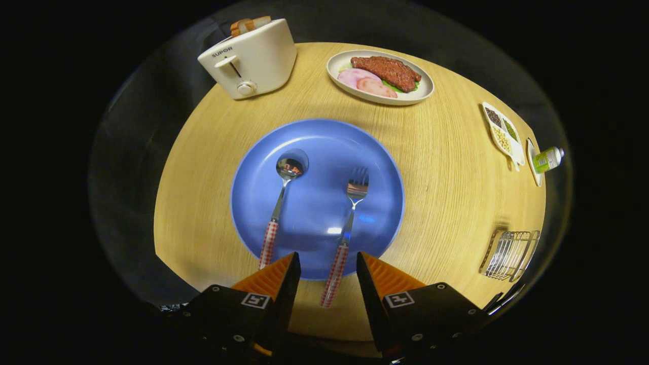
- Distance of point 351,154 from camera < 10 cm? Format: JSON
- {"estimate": false}
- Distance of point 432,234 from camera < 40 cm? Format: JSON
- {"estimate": true}
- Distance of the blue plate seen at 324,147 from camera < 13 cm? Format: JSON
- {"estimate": false}
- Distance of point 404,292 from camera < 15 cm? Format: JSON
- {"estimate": true}
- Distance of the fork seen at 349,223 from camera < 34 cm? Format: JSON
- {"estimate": true}
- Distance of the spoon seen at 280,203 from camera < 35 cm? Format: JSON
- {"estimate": true}
